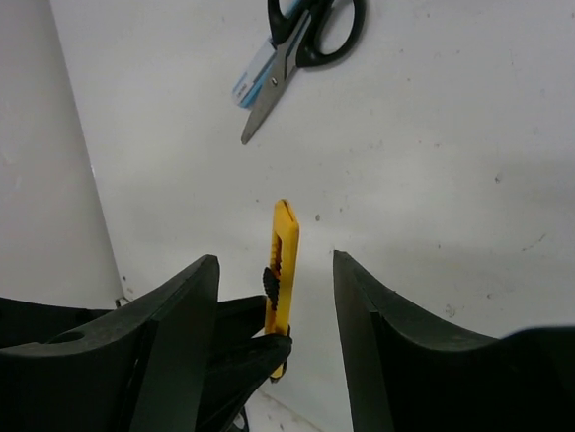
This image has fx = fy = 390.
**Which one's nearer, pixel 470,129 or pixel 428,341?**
pixel 428,341

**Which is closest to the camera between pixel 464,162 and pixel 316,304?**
pixel 464,162

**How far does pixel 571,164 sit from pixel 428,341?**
14.3cm

